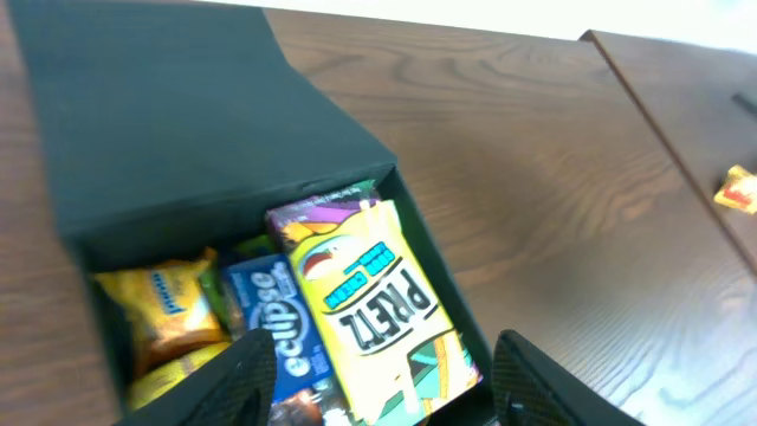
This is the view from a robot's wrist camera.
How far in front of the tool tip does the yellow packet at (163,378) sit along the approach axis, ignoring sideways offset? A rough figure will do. 6 cm
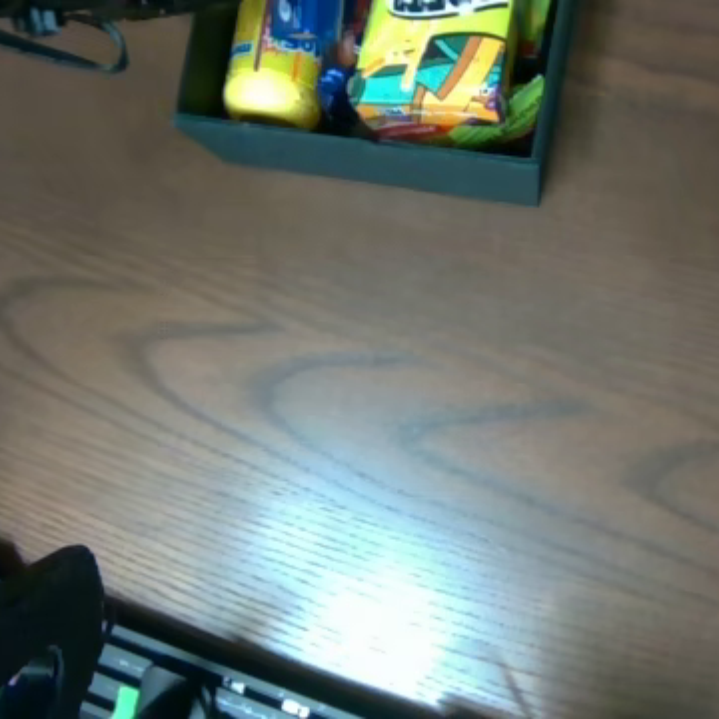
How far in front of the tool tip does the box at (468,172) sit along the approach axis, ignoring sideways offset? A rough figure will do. 28 cm
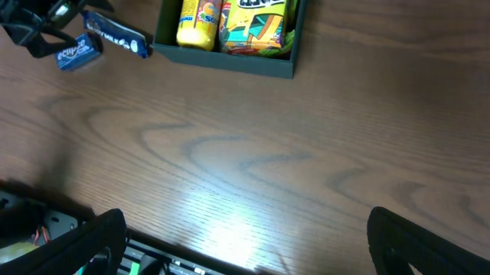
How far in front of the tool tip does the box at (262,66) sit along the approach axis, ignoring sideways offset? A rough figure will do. 29 cm
